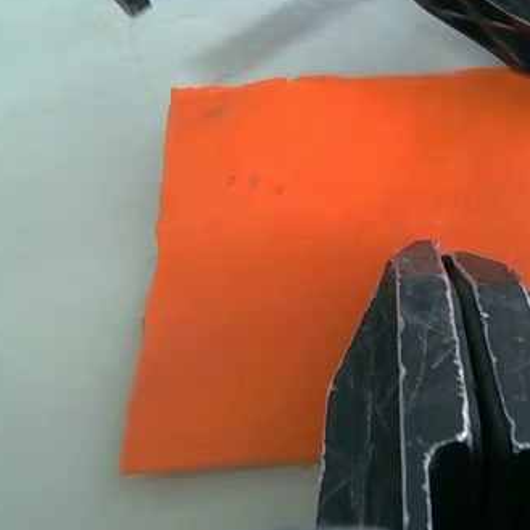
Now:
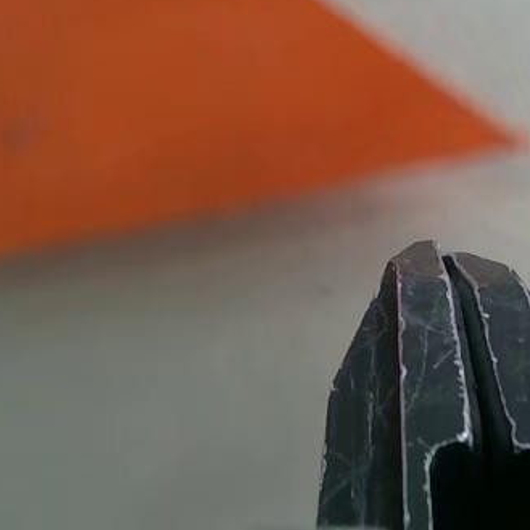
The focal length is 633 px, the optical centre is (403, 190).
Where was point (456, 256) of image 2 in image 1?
on the gripper
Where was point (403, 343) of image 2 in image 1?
on the gripper
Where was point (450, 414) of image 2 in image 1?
on the gripper
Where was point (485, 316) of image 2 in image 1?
on the gripper
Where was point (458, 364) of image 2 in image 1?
on the gripper
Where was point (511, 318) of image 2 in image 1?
on the gripper
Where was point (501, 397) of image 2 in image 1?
on the gripper
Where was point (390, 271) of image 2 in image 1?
on the gripper
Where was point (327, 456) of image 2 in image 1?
on the gripper
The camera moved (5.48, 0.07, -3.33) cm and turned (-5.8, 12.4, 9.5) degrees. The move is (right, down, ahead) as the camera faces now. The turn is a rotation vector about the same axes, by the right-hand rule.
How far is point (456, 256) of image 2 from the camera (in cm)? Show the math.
In image 1: it moves with the camera, so can't triangulate
Depth ≈ 8.4 cm
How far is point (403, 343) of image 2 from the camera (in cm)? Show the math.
In image 1: it moves with the camera, so can't triangulate
Depth ≈ 6.6 cm
